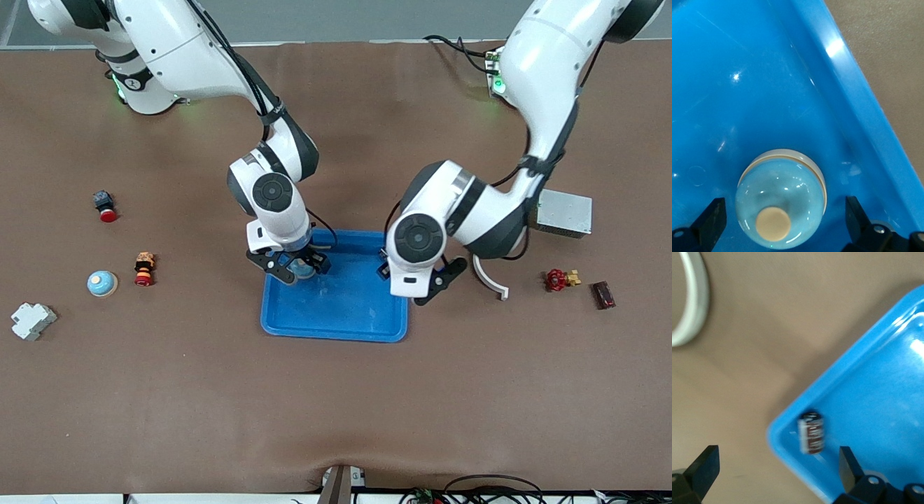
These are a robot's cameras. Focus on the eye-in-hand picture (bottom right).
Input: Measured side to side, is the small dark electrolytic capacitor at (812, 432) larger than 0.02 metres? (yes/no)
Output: Yes
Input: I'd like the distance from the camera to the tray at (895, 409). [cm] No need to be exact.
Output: That's 24 centimetres.
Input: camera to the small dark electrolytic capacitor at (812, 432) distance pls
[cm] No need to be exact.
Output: 25 centimetres or so.
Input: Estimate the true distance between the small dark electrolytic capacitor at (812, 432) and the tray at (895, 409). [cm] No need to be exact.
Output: ~10 centimetres
